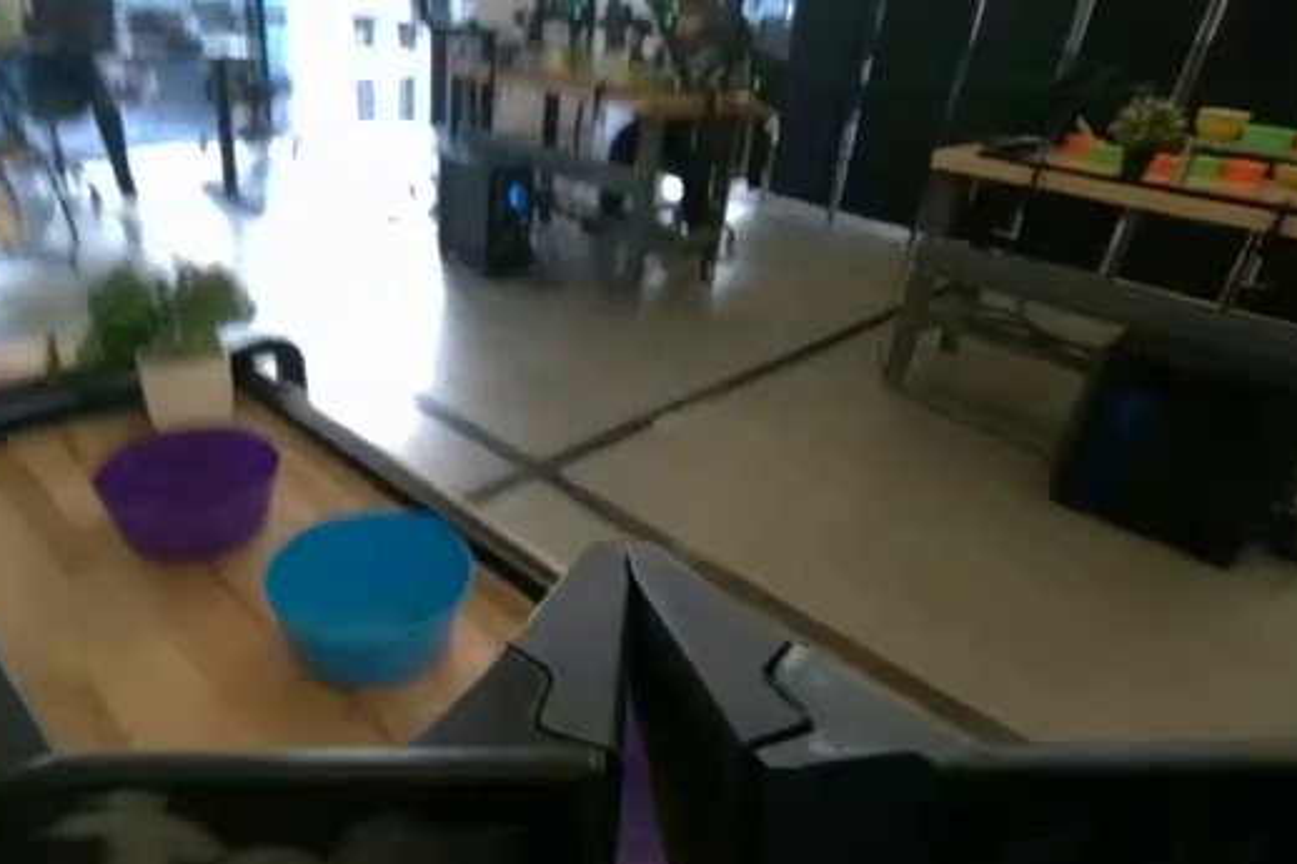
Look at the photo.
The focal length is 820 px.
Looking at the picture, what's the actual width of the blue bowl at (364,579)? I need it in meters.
0.108 metres.
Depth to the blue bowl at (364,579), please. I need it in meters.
0.510 metres.
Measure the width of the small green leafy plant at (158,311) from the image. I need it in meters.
0.060 metres.
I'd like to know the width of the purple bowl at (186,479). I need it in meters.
0.112 metres.
